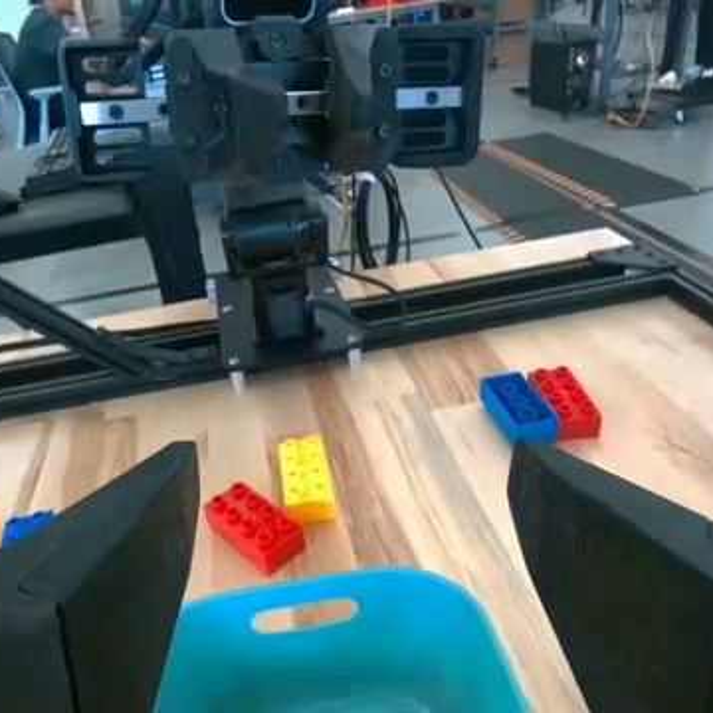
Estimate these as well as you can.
**Question:** To find the red block seen at (254, 525) in the image after spotting the blue block seen at (521, 414), should I look left or right?
**Answer:** Left.

**Question:** Would a block dropped immediately to the image-left of the red block seen at (254, 525) crowd the space between the red block seen at (254, 525) and the blue block seen at (521, 414)?
**Answer:** No.

